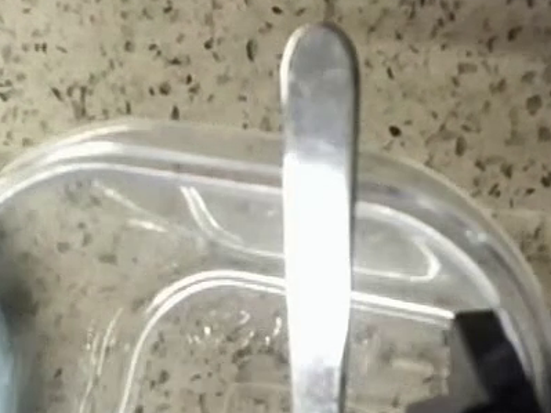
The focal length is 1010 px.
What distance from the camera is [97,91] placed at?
281 mm

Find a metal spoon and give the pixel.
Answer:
(321, 202)

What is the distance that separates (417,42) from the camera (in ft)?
0.843

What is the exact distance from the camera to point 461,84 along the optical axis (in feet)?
0.825

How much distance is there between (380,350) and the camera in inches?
9.55

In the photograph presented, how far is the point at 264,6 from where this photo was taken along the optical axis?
10.69 inches

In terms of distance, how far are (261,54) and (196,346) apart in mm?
78

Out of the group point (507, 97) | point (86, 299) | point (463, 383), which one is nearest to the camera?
point (463, 383)

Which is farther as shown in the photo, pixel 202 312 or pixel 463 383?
pixel 202 312

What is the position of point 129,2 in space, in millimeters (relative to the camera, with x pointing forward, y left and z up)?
(283, 39, 55)

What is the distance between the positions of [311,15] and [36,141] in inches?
3.24

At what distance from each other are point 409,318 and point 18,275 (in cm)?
10.7

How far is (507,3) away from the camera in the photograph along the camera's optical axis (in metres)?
0.252

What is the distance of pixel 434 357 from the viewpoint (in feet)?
0.782

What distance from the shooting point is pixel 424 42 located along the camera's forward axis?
0.842 feet

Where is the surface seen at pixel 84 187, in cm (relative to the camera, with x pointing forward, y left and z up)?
(27.6, 5.0, 0.5)

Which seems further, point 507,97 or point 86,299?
point 86,299

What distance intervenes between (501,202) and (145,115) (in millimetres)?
97
